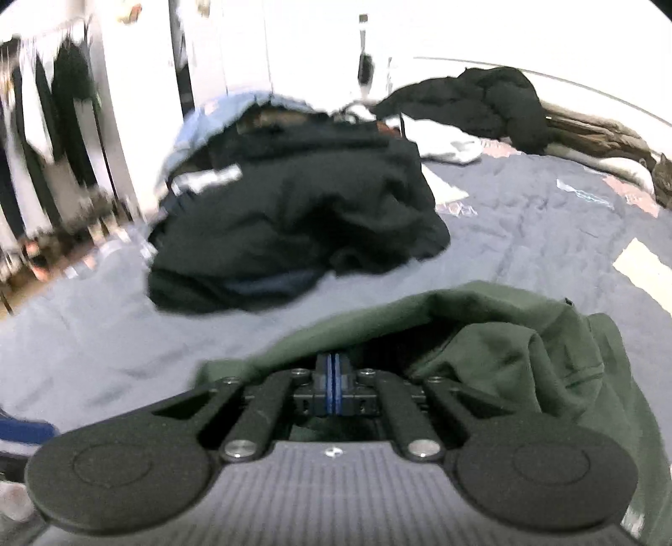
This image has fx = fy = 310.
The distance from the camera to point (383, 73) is 1413 millimeters.
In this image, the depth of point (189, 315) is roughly 325 millimeters.
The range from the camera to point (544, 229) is 438 millimeters.
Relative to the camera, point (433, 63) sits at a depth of 1183 millimeters.
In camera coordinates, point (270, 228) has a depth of 319 millimeters.
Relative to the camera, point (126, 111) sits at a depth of 1185 millimeters.
